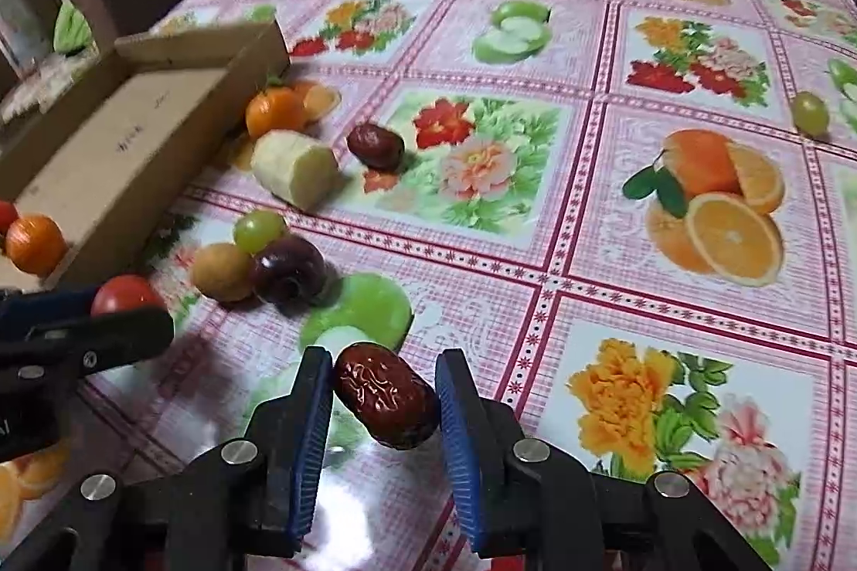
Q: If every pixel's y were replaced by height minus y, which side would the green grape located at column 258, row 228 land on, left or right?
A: Left
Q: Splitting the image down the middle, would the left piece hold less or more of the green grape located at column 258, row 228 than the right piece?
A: More
